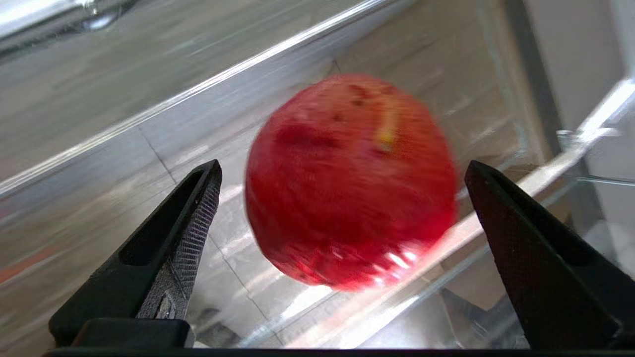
Prompt: In this picture, how far from the camera is the surface at (56, 20)?
Response: about 17.9 centimetres

Prompt: Find the depth of the surface at (158, 66).
Response: about 20.0 centimetres

Prompt: how far apart the surface at (158, 66) and the surface at (152, 33)
Response: about 1.9 centimetres

Prompt: What depth does the camera see the surface at (567, 99) at?
Response: about 21.3 centimetres

Prompt: How far off is the surface at (567, 99) from the surface at (133, 74)?
Response: about 28.3 centimetres

Prompt: Camera-to-surface at (136, 38) range?
Response: about 19.3 centimetres

Prompt: Estimate the camera's range to the surface at (33, 101).
Response: about 18.3 centimetres

Prompt: The surface at (152, 33) closer than 45 centimetres to the lens?
Response: yep

